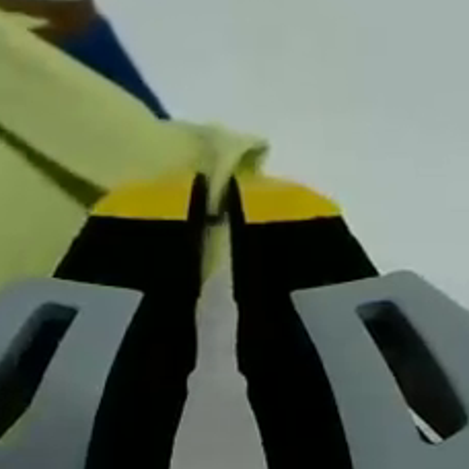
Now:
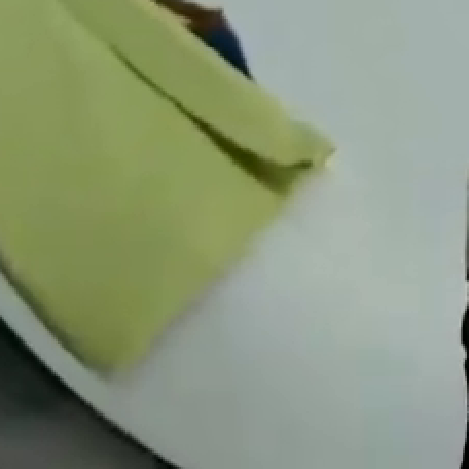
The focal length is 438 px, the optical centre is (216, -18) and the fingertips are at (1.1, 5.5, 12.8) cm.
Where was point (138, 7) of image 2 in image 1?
out of view
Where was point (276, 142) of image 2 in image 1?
[139, 161]
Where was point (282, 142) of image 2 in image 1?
[152, 159]
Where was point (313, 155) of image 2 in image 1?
[214, 164]
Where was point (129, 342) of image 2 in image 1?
out of view
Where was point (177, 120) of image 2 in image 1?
[8, 154]
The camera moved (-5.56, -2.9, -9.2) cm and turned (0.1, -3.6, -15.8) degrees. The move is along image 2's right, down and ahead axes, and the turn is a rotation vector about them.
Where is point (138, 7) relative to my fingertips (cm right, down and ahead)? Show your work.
In image 1: out of view, so can't triangulate
Estimated depth ≈ 29.6 cm
Right of the camera = (x − centre x) × depth / focal length = (138 − 216) × 29.6 / 438 = -5.3 cm
Down from the camera = (y − centre y) × depth / focal length = (7 − (-18)) × 29.6 / 438 = 1.7 cm
Offset = (right, down, depth) − fingertips = (-5.3, 1.7, 29.6) − (1.1, 5.5, 12.8) = (-6.4, -3.8, 16.8) cm
Is that point where the fingertips would close? no
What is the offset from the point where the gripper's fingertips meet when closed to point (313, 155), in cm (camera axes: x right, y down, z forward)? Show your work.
In image 1: (214, 164)
Lens distortion: too large to triangulate
Estimated depth ≈ 21.3 cm
Right of the camera ≈ 5.1 cm
Down from the camera ≈ 9.1 cm
Offset = (right, down, depth) − fingertips = (5.1, 9.1, 21.3) − (1.1, 5.5, 12.8) = (4.0, 3.6, 8.5) cm
Is that point where the fingertips would close? no
